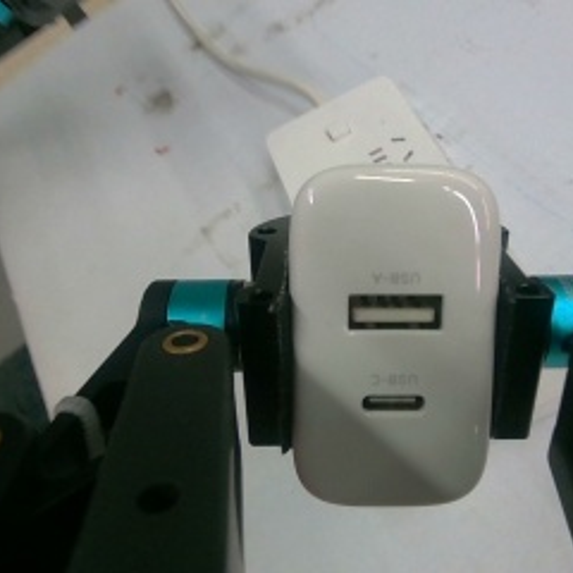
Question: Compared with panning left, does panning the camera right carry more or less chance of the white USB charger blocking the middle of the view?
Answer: more

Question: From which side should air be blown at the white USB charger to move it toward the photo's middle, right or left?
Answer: right

